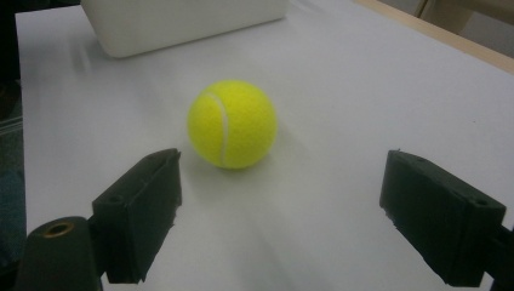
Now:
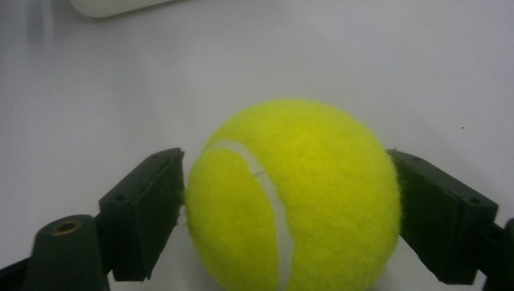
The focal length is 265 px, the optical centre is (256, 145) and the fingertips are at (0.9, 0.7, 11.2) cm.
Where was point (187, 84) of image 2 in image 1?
[179, 92]
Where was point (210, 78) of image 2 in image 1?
[193, 88]
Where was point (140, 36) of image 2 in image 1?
[148, 68]
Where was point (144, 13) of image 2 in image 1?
[150, 55]
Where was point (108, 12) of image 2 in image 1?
[127, 54]
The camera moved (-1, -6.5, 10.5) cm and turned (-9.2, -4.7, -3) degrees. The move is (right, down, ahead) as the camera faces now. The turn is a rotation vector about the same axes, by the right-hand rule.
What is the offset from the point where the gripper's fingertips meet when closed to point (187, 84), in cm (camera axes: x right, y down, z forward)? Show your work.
Same point in image 1: (179, 92)
Lens distortion: small
Corrected for the turn = (179, 92) rotated by (9.2, 4.7, 3) degrees = (203, 44)
Parallax in y = 44 - 84 = -40 px
Pixels from centre = 44 - 145 = -101 px
Depth = (focal length × move down - pixels from centre × move ahead) / parallax = (265 × (-6.5) - (-101) × 10.5) / (-40) = (-1722.5 - (-1060.5)) / (-40) = -662 / (-40) = 16.6 cm
Right of the camera = (x - centre x) × depth / focal length = (187 - 256) × 16.6 / 265 = -4.3 cm
Down from the camera = (y - centre y) × depth / focal length = (84 - 145) × 16.6 / 265 = -3.8 cm
Offset = (right, down, depth) - fingertips = (-4.3, -3.8, 16.6) - (0.9, 0.7, 11.2) = (-5.2, -4.5, 5.4) cm
Would the fingertips close on that exact spot? no
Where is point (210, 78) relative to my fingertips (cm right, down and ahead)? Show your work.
Same point in image 1: (193, 88)
Lens distortion: small
Corrected for the turn = (193, 88) rotated by (9.2, 4.7, 3) degrees = (217, 40)
Parallax in y = 40 - 78 = -38 px
Pixels from centre = 40 - 145 = -105 px
Depth = (focal length × move down - pixels from centre × move ahead) / parallax = (265 × (-6.5) - (-105) × 10.5) / (-38) = (-1722.5 - (-1102.5)) / (-38) = -620 / (-38) = 16.3 cm
Right of the camera = (x - centre x) × depth / focal length = (210 - 256) × 16.3 / 265 = -2.8 cm
Down from the camera = (y - centre y) × depth / focal length = (78 - 145) × 16.3 / 265 = -4.1 cm
Offset = (right, down, depth) - fingertips = (-2.8, -4.1, 16.3) - (0.9, 0.7, 11.2) = (-3.7, -4.8, 5.1) cm
Would the fingertips close on that exact spot? no
